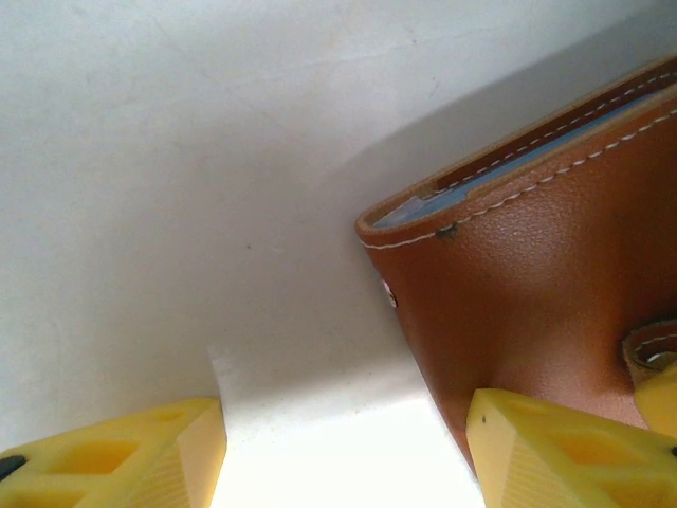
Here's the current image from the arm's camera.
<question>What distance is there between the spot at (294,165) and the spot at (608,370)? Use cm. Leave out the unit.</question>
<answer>7.8</answer>
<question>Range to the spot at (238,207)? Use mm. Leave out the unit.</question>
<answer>74</answer>
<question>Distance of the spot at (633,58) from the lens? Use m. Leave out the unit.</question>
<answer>0.079</answer>
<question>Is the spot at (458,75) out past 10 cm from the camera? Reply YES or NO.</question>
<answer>NO.</answer>
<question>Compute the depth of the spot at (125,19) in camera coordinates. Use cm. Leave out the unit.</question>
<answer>6.0</answer>
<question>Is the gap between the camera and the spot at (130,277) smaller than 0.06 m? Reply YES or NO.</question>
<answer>NO.</answer>
